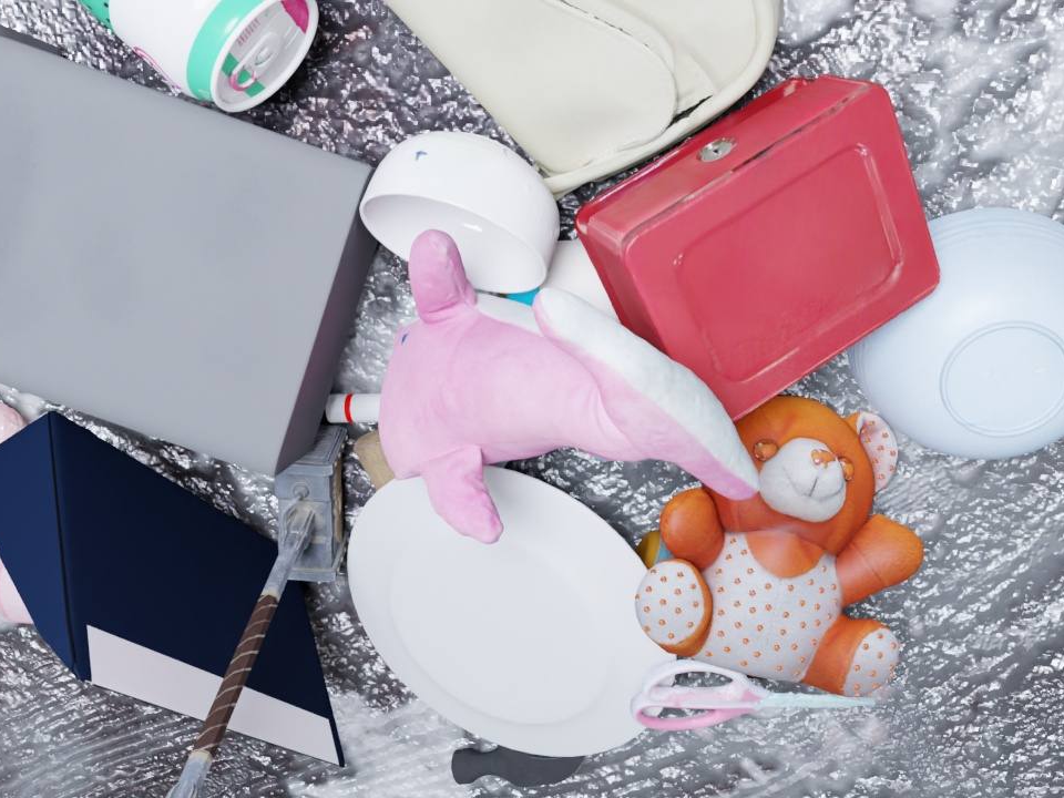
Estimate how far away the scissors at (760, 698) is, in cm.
66.2
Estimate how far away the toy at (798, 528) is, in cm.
60.5
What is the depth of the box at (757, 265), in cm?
53.0
